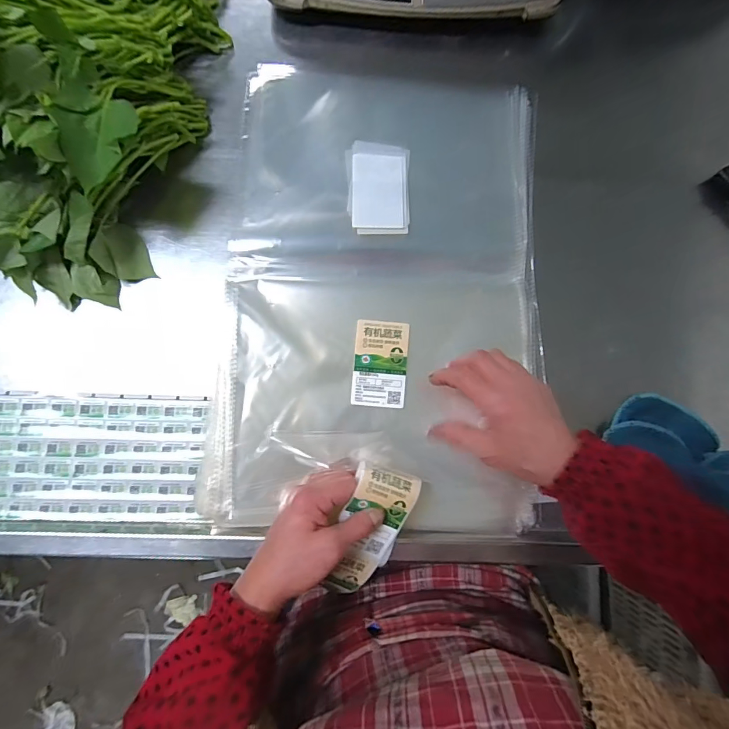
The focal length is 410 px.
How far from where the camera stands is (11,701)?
1037mm

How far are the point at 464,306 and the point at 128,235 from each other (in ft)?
1.213

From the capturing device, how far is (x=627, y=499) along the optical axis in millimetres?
289

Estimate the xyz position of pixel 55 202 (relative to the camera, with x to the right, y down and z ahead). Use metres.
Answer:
(-0.293, -0.153, 0.386)

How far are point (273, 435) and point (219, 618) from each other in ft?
0.533

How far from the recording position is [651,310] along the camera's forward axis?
51.2cm

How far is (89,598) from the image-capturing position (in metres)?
1.081

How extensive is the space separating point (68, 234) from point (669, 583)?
1.858 feet

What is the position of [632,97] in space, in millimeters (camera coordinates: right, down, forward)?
(339, -337, 515)

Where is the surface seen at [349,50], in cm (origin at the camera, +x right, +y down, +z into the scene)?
(-1.8, -37.0, 48.2)

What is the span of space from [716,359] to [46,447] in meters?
0.735

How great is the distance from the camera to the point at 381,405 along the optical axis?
0.424 meters

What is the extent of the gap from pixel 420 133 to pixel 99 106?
31.7cm

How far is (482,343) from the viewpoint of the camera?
0.433 m

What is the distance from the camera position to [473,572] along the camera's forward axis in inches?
18.75

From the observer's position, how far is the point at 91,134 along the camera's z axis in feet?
1.145

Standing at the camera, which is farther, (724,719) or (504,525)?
(504,525)

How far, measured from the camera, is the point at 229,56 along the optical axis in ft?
1.569

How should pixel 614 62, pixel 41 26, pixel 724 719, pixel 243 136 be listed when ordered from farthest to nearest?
pixel 614 62
pixel 243 136
pixel 41 26
pixel 724 719

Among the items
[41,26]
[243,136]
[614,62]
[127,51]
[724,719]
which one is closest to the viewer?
[724,719]

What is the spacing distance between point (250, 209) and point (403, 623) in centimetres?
45.1

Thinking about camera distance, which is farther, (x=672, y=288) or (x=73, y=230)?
(x=672, y=288)

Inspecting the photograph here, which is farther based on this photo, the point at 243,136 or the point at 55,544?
the point at 243,136
